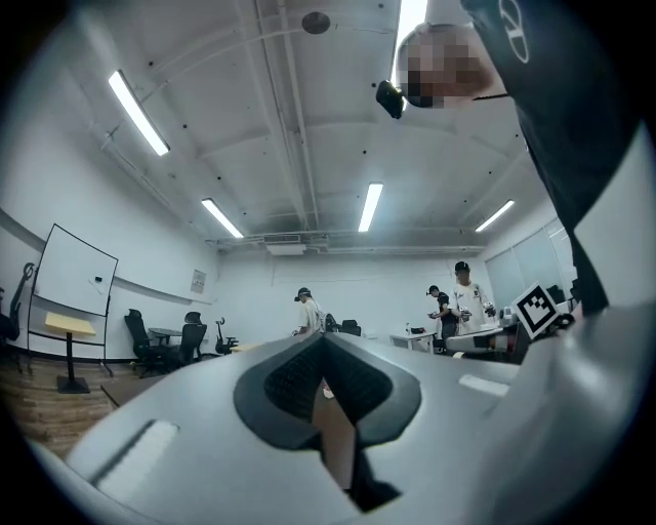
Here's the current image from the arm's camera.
the point at (271, 253) camera distance:
4.4 metres
depth of the point at (219, 284):
4.1 metres
additional distance the point at (409, 240) beyond the point at (359, 176):
1.4 metres
spatial distance the point at (271, 253) to the point at (359, 176):
3.1 metres
the point at (220, 297) → the point at (370, 314) length:
4.2 metres
measured depth of the point at (282, 308):
3.8 metres
the point at (220, 297) z distance from camera:
3.9 metres
the point at (370, 314) observed depth:
3.6 metres
